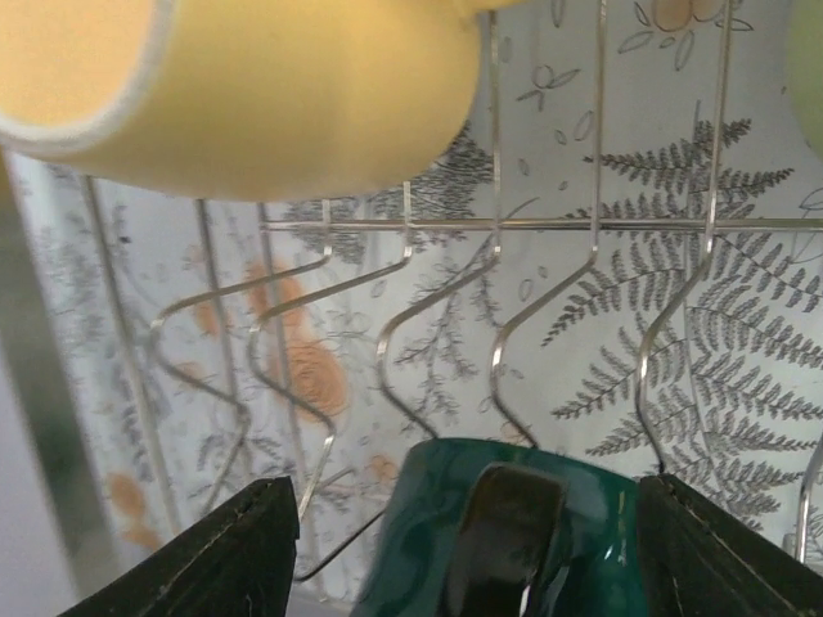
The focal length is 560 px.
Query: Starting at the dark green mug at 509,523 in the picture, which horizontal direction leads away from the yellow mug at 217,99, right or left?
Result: right
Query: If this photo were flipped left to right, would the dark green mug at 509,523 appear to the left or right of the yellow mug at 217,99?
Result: left
